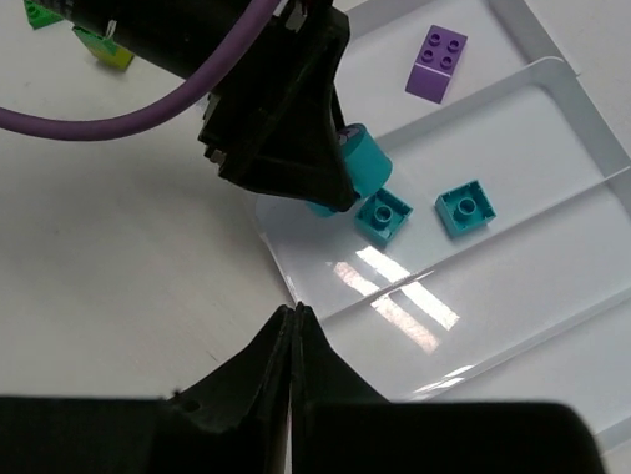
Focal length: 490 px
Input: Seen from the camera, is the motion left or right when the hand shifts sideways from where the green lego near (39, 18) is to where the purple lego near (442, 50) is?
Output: right
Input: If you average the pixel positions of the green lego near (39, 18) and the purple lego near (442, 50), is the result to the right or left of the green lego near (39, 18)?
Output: right
